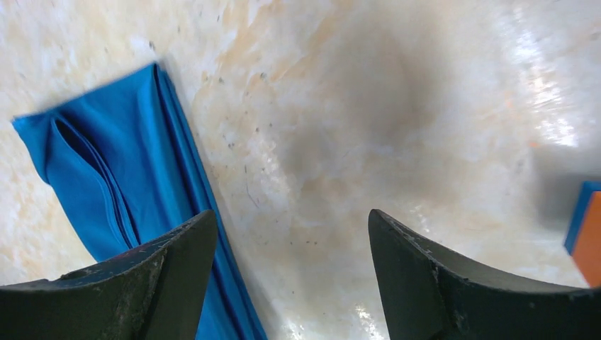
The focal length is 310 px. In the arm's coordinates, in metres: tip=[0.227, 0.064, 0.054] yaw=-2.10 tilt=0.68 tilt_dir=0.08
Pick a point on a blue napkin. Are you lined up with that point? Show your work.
Blue napkin: pixel (109, 143)
Where the gripper would land if it went straight down: (322, 185)
Gap right in the picture ≈ -0.180 m
Gap up in the picture ≈ 0.008 m
Picture right, in the arm's axes = (cos(yaw), sin(yaw)) = (cos(-2.10), sin(-2.10)) = (-0.505, -0.863)
Picture up, in the arm's axes = (-sin(yaw), cos(yaw)) = (0.863, -0.505)
Move = gap right * picture right + gap up * picture up = -0.180 * (-0.505, -0.863) + 0.008 * (0.863, -0.505) = (0.098, 0.151) m
Target = tip + move = (0.227, 0.064) + (0.098, 0.151) = (0.325, 0.215) m
Distance to move = sqrt(0.098^2 + 0.151^2) = 0.180 m
Lined up (within 0.02 m)? 0.180 >= 0.02, so no
